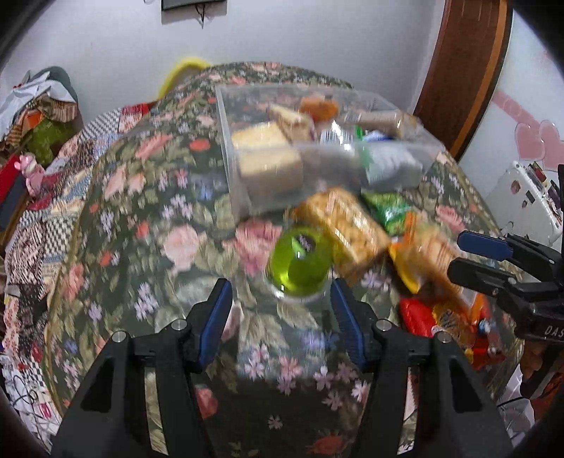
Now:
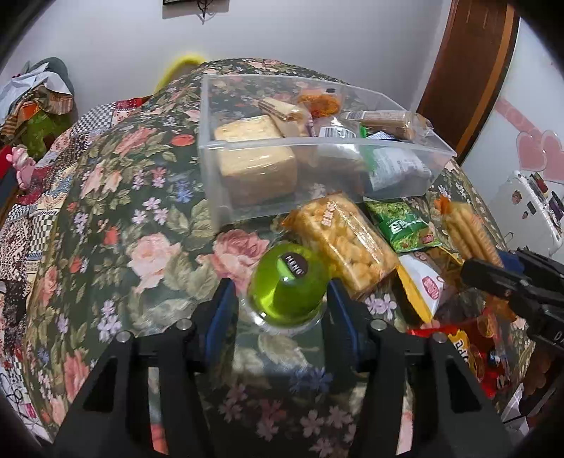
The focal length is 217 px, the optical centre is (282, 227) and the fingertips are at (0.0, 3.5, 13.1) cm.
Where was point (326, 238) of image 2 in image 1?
[329, 223]
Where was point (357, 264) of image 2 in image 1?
[355, 242]
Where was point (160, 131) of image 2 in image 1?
[176, 136]
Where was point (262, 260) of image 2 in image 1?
[279, 241]
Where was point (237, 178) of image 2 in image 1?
[254, 176]
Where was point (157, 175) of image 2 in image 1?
[180, 176]
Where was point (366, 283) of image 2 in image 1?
[363, 257]
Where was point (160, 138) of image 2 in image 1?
[178, 143]
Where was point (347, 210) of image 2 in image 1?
[346, 200]
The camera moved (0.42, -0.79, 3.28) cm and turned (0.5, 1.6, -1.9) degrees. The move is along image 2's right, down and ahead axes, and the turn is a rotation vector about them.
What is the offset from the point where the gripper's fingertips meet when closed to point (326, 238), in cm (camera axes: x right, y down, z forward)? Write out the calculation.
Match in image 1: (329, 223)
Lens distortion: small
With the camera's turn undone = (329, 223) rotated by (-0.5, -1.6, 1.9) degrees = (323, 226)
Shift in y = 226 - 238 = -12 px
Pixels from centre = 226 - 227 = -1 px
Depth = (focal length * move down - pixels from centre * move ahead) / shift = (217 * (-0.79) - (-1) * 3.28) / (-12) = (-171.43 - (-3.28)) / (-12) = -168.15 / (-12) = 14.0 cm
Right of the camera = (x - centre x) * depth / focal length = (326 - 282) * 14.0 / 217 = 2.8 cm
Down from the camera = (y - centre y) * depth / focal length = (238 - 227) * 14.0 / 217 = 0.7 cm
From the fingertips = (right, down, depth) - fingertips = (2.8, 0.7, 14.0) - (0.0, 3.5, 13.1) = (2.8, -2.8, 0.9) cm
Would closing now pinch that exact spot? no
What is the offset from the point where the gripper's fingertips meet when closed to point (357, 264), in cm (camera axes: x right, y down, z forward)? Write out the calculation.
Match in image 1: (355, 242)
Lens distortion: too large to triangulate
Depth by eye: about 12.7 cm
Right of the camera: about 4.7 cm
Down from the camera: about 2.3 cm
From the fingertips = (right, down, depth) - fingertips = (4.7, 2.3, 12.7) - (0.0, 3.5, 13.1) = (4.7, -1.2, -0.4) cm
Would closing now pinch that exact spot? maybe
